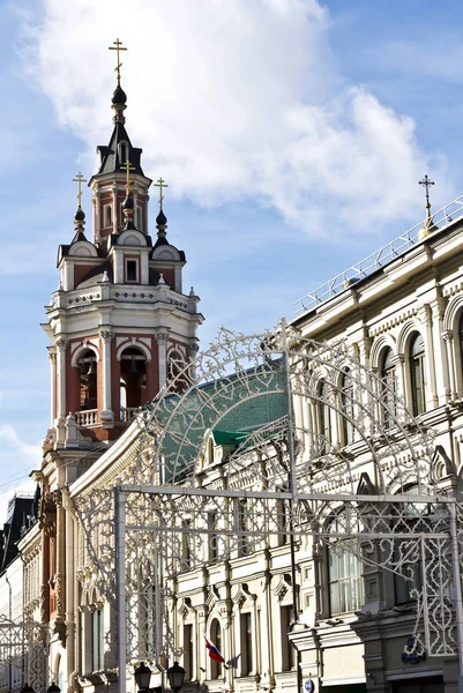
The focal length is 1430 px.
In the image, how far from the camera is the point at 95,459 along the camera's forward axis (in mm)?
64438

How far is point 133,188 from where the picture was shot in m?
68.6

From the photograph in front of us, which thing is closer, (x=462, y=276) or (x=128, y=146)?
(x=462, y=276)

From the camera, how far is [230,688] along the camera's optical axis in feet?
132

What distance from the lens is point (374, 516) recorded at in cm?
2494

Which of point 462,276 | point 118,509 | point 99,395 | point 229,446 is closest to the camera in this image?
point 118,509

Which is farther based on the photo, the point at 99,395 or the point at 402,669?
the point at 99,395

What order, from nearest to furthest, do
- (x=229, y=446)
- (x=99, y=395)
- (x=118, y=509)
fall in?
(x=118, y=509) < (x=229, y=446) < (x=99, y=395)

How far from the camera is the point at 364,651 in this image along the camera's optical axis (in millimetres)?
32125

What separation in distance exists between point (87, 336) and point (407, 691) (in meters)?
37.0

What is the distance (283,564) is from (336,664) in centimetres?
406

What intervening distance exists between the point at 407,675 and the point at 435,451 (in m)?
5.15

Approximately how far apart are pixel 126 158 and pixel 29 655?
24233 millimetres

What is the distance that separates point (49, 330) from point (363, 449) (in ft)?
123

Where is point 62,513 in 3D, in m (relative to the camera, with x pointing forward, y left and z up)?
(65.88, 7.79, -7.71)

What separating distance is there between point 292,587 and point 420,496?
11.3m

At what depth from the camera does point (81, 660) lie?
62156 mm

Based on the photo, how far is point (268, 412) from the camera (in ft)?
142

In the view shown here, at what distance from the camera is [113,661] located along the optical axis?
52.5 meters

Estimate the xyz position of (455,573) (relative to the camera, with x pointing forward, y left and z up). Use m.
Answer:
(24.72, -3.88, -3.93)

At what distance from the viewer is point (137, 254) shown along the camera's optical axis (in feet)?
217

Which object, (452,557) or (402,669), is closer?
(452,557)

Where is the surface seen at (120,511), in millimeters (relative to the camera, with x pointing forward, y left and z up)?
(23094, 1795, -2664)
